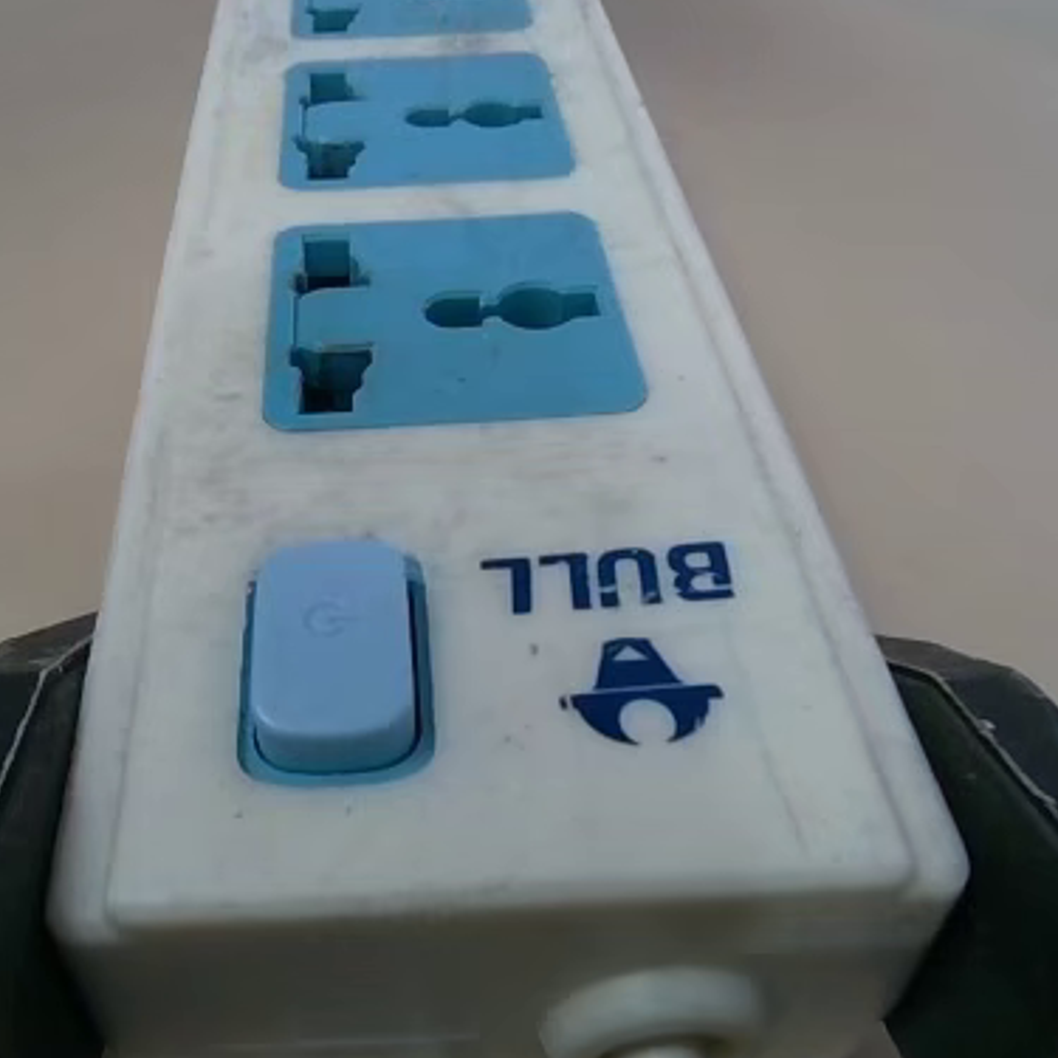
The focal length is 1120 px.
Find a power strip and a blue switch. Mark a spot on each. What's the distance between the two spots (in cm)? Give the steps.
Power strip: at (497, 760), depth: about 7.0 cm
Blue switch: at (328, 675), depth: about 7.1 cm
Gap in the image plane: about 1.2 cm
Depth gap = 7.1 - 7.0 = 0.1 cm
Distance = sqrt(gap in the image plane^2 + depth gap^2) = sqrt(1.2^2 + 0.1^2) = 1.2 cm
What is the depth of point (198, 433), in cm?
9.5
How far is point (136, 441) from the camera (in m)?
0.096
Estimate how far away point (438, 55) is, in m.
0.146
